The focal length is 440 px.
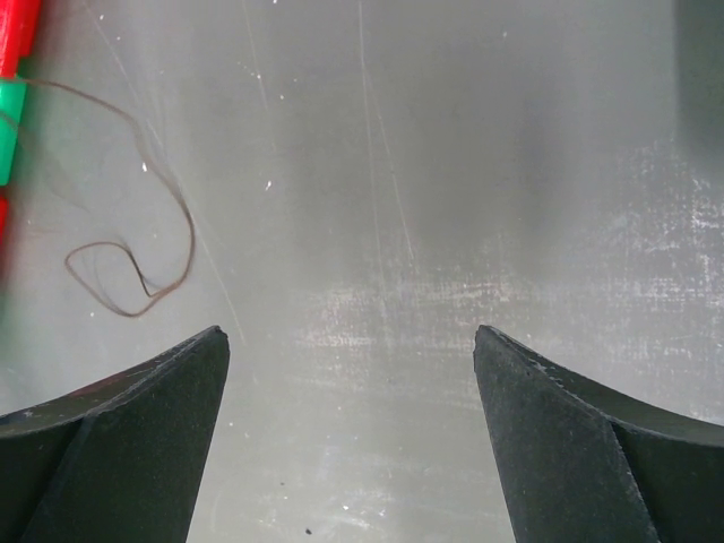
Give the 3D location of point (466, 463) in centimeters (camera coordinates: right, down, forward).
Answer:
(6.6, 11.8, 27.6)

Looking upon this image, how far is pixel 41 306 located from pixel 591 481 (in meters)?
0.506

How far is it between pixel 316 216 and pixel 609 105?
167mm

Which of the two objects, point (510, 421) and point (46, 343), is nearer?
point (510, 421)

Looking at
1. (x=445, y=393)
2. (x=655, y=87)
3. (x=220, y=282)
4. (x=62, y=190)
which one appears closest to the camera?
(x=655, y=87)

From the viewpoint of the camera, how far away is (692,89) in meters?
0.186

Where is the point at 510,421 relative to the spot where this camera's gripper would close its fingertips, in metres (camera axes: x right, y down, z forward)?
(0.042, 0.018, -0.035)

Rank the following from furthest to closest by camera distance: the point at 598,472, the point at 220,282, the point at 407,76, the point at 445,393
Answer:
the point at 220,282 > the point at 445,393 > the point at 407,76 > the point at 598,472

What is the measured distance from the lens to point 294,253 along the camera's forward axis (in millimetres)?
292

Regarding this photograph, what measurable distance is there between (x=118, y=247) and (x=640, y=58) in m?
0.373

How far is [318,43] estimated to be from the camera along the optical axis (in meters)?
0.250

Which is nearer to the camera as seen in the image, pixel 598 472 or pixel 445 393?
pixel 598 472

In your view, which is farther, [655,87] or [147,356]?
[147,356]

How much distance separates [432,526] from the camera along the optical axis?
299 mm

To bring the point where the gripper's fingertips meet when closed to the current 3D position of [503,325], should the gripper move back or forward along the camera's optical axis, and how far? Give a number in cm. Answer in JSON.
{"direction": "forward", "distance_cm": 9.6}

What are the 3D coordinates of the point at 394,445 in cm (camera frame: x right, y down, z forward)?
(2.2, 11.4, 29.6)

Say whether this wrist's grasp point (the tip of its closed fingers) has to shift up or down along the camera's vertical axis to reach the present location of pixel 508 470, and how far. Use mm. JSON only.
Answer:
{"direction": "down", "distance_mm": 31}

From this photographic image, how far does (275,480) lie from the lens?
353 millimetres

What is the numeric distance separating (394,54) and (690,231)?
6.60 inches

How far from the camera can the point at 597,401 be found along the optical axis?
8.5 cm

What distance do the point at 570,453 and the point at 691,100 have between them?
18.1 centimetres

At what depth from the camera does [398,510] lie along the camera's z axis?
1.009 ft

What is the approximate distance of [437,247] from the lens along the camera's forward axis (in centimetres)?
25.0

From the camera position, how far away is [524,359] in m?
0.111

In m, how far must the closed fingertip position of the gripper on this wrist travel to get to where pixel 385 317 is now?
0.128

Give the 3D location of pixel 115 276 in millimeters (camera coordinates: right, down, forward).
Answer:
(-209, 1, 374)

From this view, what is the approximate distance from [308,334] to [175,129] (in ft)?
0.560
